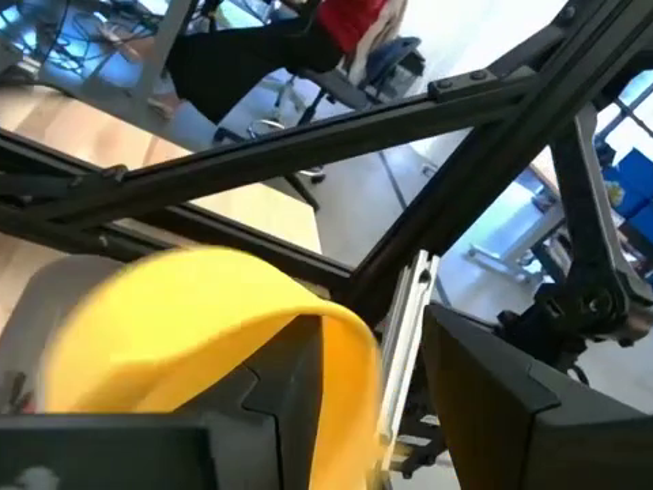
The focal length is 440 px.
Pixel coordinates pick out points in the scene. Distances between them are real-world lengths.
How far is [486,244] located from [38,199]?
3463 mm

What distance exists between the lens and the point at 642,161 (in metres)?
2.836

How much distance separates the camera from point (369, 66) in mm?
2491

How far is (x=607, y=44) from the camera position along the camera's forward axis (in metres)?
0.234

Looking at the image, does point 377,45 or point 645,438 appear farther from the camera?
point 377,45

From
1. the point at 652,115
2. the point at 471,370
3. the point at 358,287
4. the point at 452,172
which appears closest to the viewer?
the point at 471,370

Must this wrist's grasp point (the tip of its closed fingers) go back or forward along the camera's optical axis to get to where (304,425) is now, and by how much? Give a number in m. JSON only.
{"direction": "back", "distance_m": 0.033}

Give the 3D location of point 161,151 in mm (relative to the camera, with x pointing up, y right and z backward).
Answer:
(88, -156, -418)

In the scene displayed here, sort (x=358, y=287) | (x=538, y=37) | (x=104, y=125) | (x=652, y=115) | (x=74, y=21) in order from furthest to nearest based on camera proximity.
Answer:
(x=652, y=115), (x=74, y=21), (x=104, y=125), (x=358, y=287), (x=538, y=37)

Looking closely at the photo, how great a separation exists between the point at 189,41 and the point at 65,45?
46.0cm

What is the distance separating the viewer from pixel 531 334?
0.455 meters

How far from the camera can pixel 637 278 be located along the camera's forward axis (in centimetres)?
41.6

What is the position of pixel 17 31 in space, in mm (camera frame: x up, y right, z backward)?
(784, -1140, -1628)

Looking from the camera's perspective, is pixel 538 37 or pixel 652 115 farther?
pixel 652 115

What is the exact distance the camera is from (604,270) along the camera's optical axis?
40.9cm

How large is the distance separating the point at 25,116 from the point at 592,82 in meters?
0.397

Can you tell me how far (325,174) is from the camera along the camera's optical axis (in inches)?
108.21

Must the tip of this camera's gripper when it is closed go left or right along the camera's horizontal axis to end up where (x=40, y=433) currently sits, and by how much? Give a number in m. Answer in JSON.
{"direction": "left", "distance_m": 0.035}

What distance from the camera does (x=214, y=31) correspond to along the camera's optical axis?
1.768 metres

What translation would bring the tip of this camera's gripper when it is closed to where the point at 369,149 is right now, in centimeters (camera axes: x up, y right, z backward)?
(7.7, 1.4, -15.1)

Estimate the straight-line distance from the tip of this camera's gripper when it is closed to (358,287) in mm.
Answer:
233

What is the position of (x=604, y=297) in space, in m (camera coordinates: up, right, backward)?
(-0.049, 0.259, -0.403)

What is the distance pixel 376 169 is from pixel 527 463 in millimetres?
3365

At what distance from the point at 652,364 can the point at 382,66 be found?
3.117 meters

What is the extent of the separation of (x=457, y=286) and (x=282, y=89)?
166.5 cm

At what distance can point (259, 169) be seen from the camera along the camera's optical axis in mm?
257

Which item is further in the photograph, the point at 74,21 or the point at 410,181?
the point at 410,181
